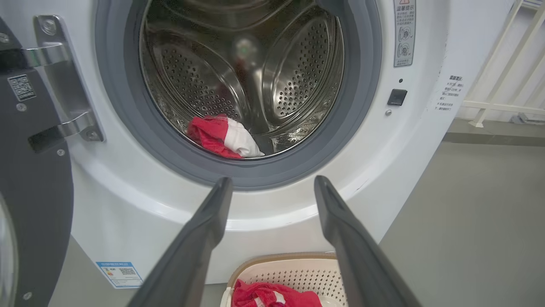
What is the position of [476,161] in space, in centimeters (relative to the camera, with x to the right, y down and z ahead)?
(120.2, -2.6, 118.8)

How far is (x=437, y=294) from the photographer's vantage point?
1.780ft

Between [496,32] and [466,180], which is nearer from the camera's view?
[496,32]

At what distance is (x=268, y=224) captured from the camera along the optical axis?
395 mm

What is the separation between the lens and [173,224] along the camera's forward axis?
360mm

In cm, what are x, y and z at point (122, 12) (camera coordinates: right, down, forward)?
(-15.4, -15.8, 20.3)

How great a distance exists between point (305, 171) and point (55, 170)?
1.052ft

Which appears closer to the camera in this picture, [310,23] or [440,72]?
[440,72]

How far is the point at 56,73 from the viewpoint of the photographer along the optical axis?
0.209m

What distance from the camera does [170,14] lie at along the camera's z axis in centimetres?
49.5

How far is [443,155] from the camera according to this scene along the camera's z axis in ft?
3.955

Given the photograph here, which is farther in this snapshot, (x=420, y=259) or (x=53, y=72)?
(x=420, y=259)

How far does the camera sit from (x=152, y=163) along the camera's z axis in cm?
31.1

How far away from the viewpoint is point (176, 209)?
359mm

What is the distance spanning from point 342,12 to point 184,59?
0.480 m

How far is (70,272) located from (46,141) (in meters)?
0.497

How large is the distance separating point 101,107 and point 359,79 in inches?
13.10

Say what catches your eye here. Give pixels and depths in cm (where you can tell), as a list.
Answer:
- chrome hinge [63, 76]: 21.7 cm
- washing machine door [38, 192]
